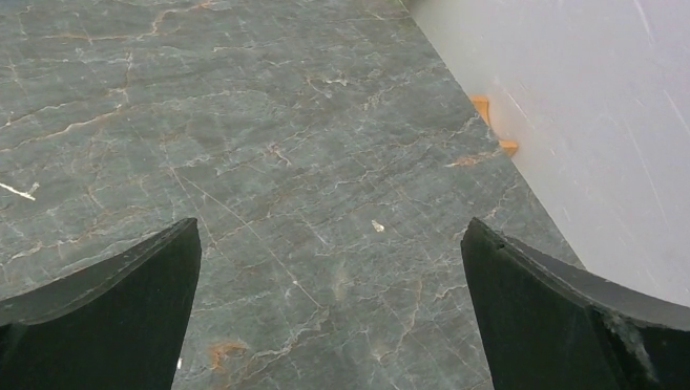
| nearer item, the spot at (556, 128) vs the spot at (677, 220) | The spot at (677, 220) |
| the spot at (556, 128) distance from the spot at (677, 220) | 0.122 meters |
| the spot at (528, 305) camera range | 0.101 meters |
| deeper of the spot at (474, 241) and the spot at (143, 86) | The spot at (143, 86) |
